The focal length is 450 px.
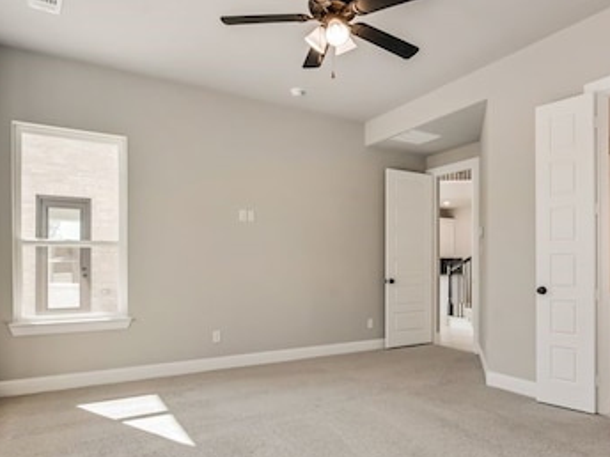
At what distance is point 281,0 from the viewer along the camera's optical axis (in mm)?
3310

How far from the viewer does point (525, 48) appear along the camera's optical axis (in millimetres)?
3735

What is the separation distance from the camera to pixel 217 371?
15.7ft

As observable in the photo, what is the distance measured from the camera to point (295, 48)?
4.01 meters

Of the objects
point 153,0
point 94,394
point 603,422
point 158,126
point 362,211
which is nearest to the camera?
point 603,422

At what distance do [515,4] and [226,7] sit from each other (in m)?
2.03

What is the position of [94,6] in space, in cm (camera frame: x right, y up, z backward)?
(-142, 154, -361)

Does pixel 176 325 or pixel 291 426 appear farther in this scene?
pixel 176 325

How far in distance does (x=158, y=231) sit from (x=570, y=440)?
3.98m

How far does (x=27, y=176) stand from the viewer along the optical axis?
443cm

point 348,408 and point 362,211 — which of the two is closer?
point 348,408

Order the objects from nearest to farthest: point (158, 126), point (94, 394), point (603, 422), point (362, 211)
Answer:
point (603, 422) → point (94, 394) → point (158, 126) → point (362, 211)

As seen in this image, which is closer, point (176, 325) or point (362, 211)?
point (176, 325)

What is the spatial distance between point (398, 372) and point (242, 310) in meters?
1.82

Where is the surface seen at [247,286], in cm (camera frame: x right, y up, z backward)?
(-58, -66, -512)

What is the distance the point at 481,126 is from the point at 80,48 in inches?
154

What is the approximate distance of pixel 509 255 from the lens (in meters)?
3.79

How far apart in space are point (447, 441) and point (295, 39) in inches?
127

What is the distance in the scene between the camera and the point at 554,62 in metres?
3.49

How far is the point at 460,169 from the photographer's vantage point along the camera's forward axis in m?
5.95

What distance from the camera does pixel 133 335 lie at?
4.57 m

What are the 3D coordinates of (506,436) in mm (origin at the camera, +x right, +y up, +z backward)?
(1306, -1346, -2659)

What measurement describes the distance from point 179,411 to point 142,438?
507 millimetres
